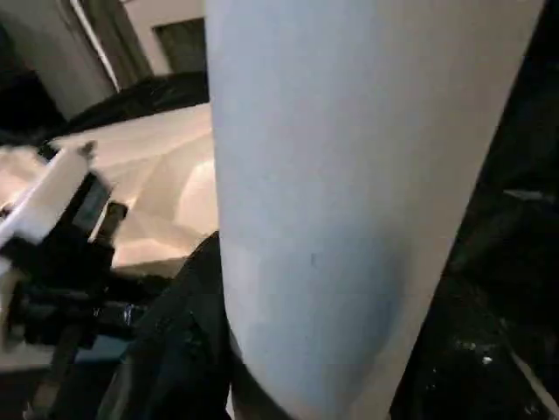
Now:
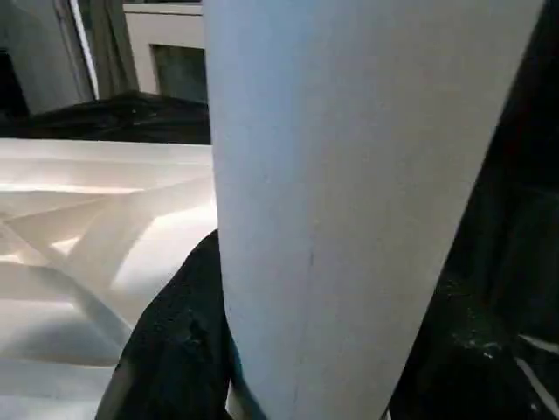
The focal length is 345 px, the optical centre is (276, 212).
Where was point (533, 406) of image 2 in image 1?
on the gripper
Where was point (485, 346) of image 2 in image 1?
on the gripper
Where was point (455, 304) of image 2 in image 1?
on the gripper
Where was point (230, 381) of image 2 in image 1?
on the gripper
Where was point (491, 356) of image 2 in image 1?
on the gripper
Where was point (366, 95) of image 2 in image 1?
out of view
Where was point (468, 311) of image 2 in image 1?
on the gripper
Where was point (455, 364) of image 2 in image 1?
on the gripper
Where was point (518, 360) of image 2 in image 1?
on the gripper
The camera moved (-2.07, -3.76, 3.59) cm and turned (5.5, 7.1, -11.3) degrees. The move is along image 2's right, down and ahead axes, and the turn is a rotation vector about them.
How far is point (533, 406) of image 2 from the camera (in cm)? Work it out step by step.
In image 1: it moves with the camera, so can't triangulate
Estimated depth ≈ 5.2 cm
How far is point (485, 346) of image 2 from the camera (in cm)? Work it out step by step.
In image 1: it moves with the camera, so can't triangulate
Estimated depth ≈ 6.0 cm
